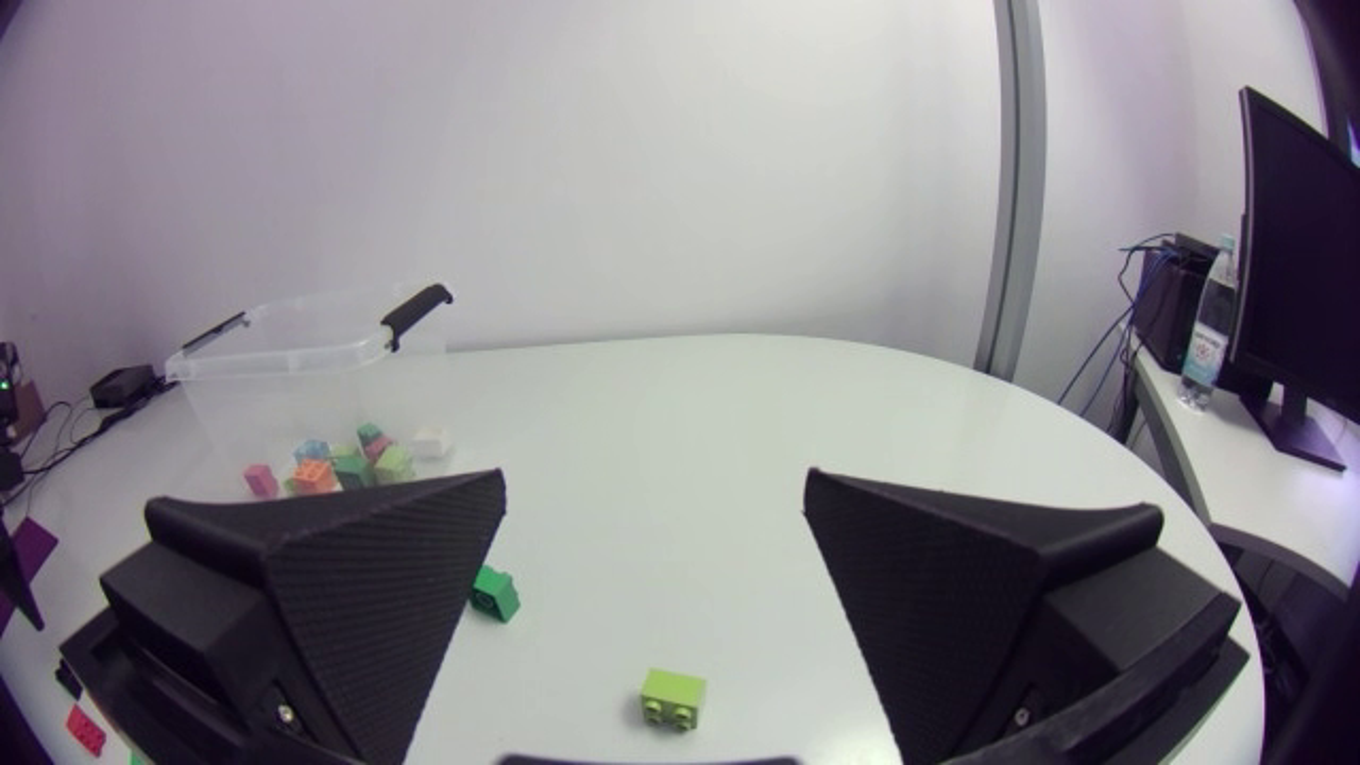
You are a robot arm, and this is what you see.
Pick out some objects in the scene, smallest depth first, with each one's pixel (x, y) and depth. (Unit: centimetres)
lime green toy brick: [668, 698], 20.4 cm
lime green toy brick: [494, 593], 27.0 cm
clear plastic bin: [262, 383], 28.9 cm
lime green toy brick: [353, 472], 33.2 cm
orange toy brick: [311, 477], 33.7 cm
pink toy brick: [260, 479], 33.9 cm
lime green toy brick: [394, 464], 34.4 cm

